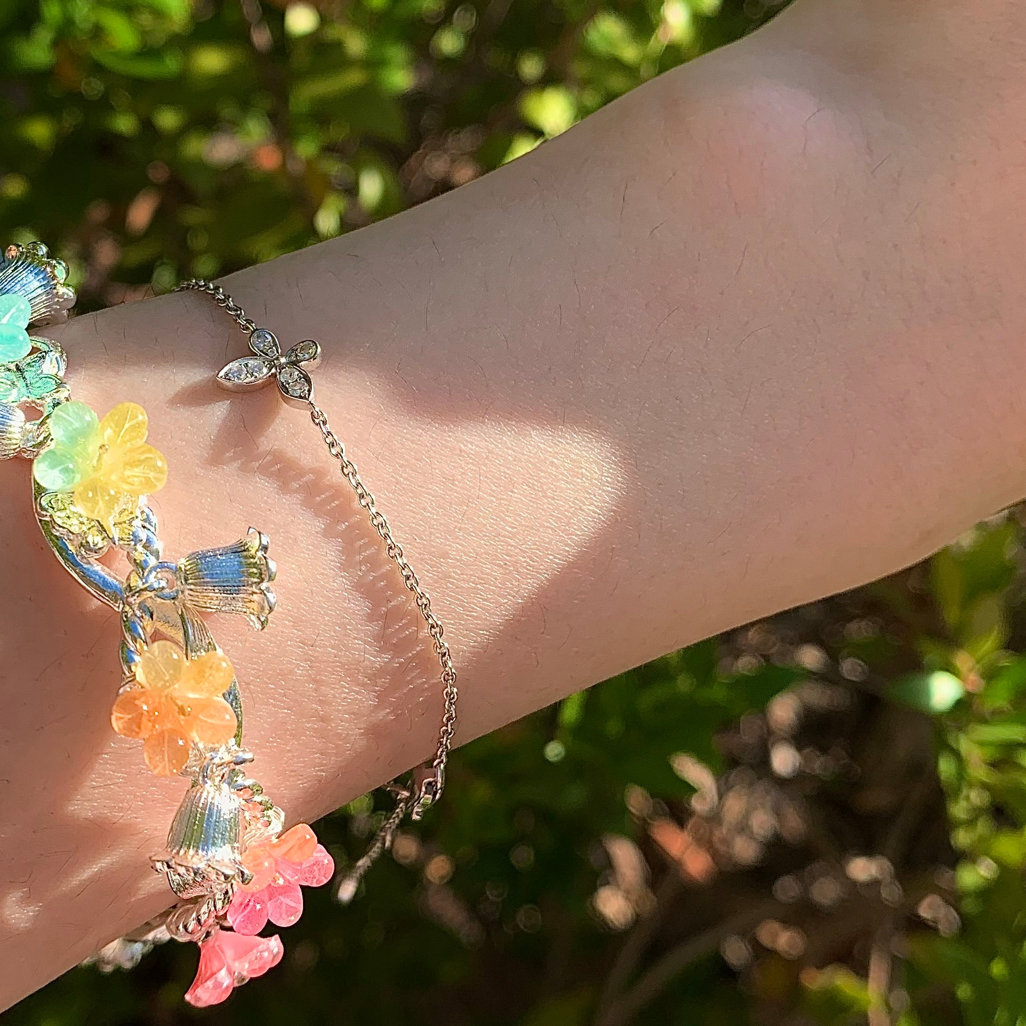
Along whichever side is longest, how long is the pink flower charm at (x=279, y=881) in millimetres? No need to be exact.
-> 12mm
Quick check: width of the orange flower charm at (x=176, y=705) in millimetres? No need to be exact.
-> 11mm
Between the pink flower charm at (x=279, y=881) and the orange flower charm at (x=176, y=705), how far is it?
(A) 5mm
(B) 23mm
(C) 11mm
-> (B)
